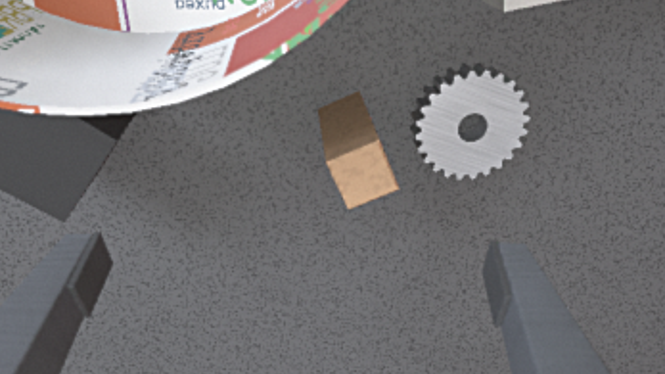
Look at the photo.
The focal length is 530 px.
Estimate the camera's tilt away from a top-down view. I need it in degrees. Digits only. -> 28
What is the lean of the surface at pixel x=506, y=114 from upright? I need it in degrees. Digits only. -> 90
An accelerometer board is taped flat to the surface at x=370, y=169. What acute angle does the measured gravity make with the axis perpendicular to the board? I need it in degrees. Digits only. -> 0
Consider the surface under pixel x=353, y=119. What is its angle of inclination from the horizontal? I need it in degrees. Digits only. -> 90
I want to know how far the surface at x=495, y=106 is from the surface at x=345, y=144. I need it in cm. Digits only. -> 7.4
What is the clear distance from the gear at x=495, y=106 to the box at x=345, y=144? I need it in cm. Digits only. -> 1.5
